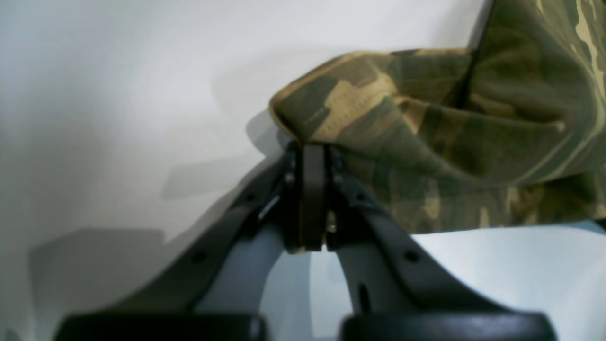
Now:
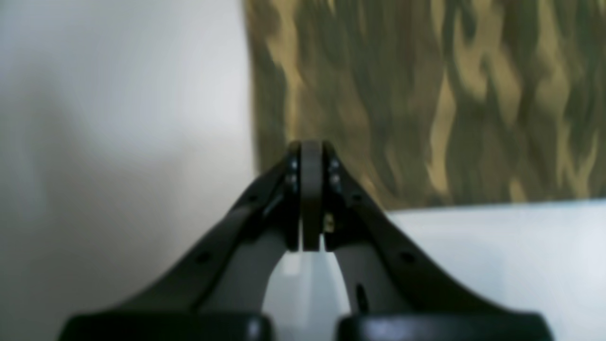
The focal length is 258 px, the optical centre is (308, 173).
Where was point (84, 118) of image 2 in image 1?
out of view
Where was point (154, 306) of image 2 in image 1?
on the gripper
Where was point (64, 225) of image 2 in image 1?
out of view
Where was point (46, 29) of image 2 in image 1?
out of view
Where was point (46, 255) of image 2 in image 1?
out of view
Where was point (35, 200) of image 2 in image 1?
out of view
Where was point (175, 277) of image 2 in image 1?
on the gripper
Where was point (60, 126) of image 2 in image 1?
out of view
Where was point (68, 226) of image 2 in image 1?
out of view
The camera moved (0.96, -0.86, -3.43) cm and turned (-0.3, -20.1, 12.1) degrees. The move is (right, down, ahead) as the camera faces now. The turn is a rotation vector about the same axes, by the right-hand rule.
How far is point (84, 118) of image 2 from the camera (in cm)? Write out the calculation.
Same point in image 1: out of view, so can't triangulate
Depth ~ 15.9 cm
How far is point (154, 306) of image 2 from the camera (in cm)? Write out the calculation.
Same point in image 1: it moves with the camera, so can't triangulate
Depth ~ 5.0 cm
